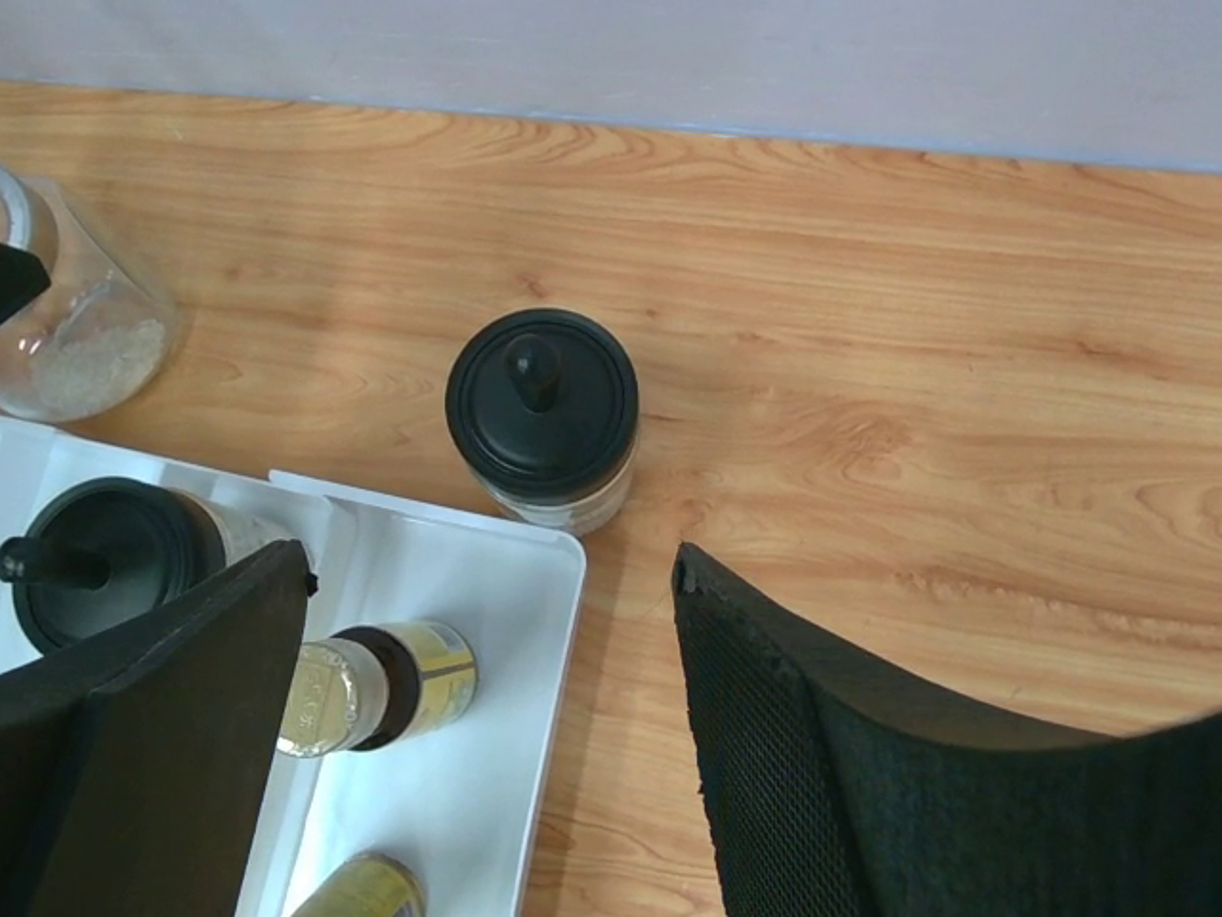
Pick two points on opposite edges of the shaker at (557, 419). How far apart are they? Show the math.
Real span ≈ 6.1 cm
Opposite edges: (446, 405), (637, 430)
Span in the image = sqrt((637 - 446)^2 + (430 - 405)^2) = 193 px
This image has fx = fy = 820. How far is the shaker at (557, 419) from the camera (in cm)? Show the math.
Distance = focal length * real span / span in the image = 820 * 6.1 / 193 = 25.9 cm
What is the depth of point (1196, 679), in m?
0.319
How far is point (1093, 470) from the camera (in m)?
0.340
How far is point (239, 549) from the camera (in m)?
0.287
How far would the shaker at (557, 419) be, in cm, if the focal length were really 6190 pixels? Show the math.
Distance = focal length * real span / span in the image = 6190 * 6.1 / 193 = 195.6 cm
